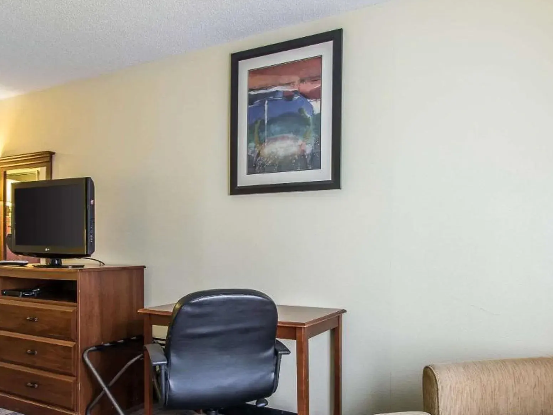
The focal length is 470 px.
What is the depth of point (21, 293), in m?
3.143
